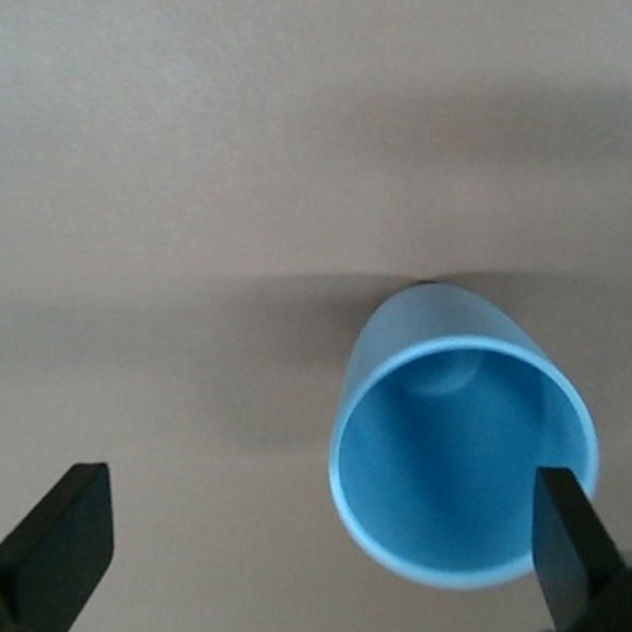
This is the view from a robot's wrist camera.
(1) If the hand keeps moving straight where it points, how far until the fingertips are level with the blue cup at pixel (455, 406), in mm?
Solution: Estimated 125 mm.
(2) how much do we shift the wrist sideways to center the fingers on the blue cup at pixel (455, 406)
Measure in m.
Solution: It comes to 0.046 m right.
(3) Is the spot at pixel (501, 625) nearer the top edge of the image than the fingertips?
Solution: No.
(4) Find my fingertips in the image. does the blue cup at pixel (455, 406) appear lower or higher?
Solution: In the image, the blue cup at pixel (455, 406) appears higher than the fingertips.
